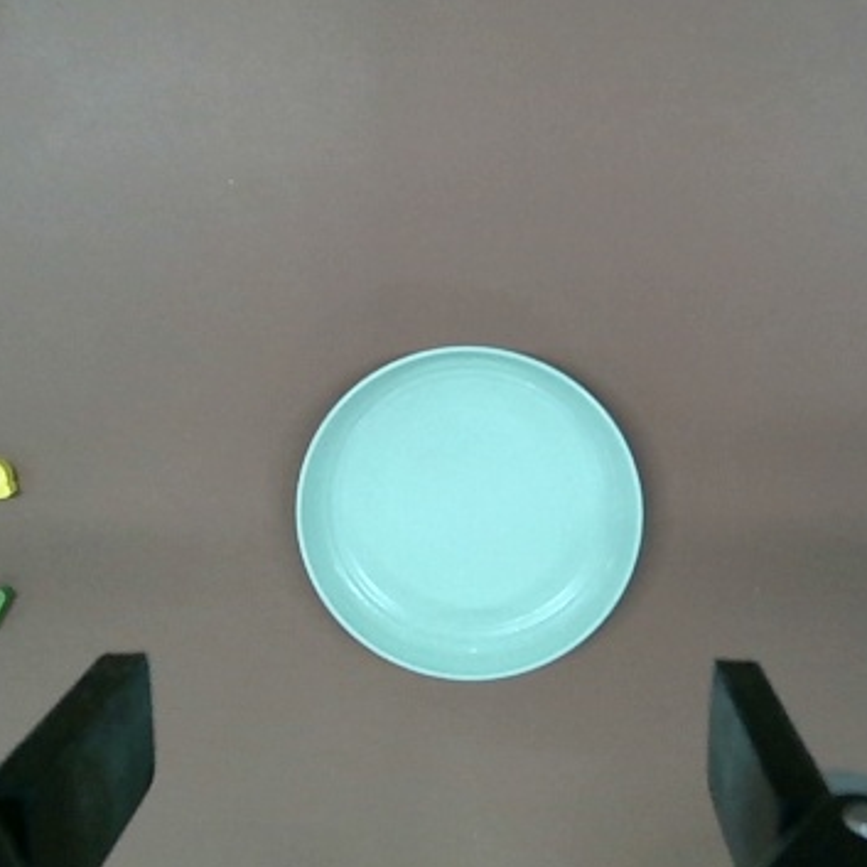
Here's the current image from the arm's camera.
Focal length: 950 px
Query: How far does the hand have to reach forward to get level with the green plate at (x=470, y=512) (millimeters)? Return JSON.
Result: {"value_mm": 392}
